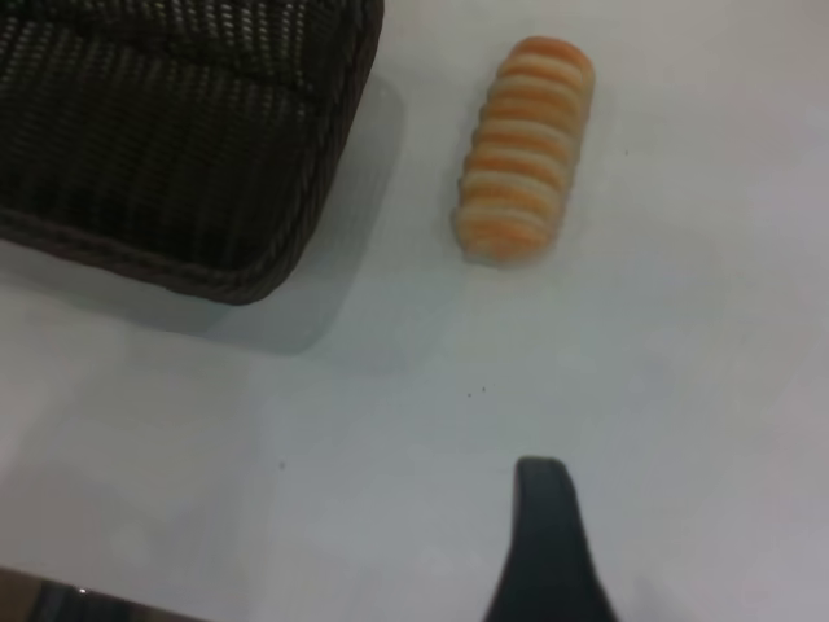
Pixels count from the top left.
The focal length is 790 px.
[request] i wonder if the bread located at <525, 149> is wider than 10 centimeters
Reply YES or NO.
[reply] NO
